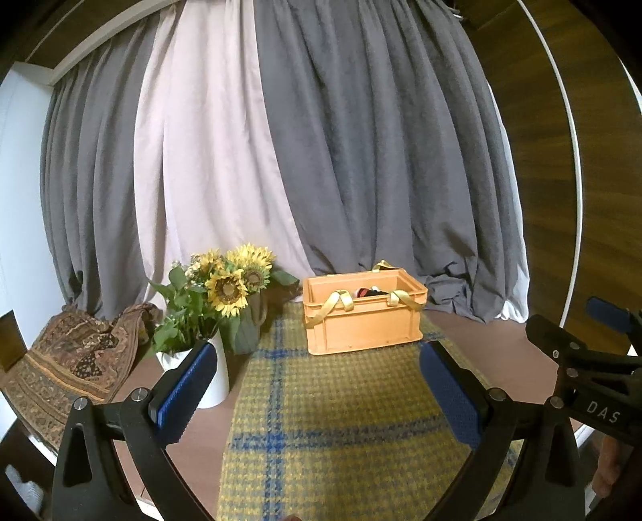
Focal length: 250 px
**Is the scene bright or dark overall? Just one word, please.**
Bright

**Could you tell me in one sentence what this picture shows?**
A robot gripper faces a yellow and blue checked cloth with an orange box on it, beside sunflowers in a white pot and a patterned brown fabric, with grey and pale pink curtains behind.

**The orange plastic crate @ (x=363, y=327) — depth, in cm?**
Somewhere near 55.5 cm.

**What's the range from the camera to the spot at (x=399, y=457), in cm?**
The depth is 27.6 cm.

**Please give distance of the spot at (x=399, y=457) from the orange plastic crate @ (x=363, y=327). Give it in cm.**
Estimated: 31.7 cm.

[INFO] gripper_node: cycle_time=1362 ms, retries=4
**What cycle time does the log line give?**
The log gives a cycle time of 1362 ms.

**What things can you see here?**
Orange box, sunflowers, white pot, checked cloth, patterned fabric, curtains, gripper

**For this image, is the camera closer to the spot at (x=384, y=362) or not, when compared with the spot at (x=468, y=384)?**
No

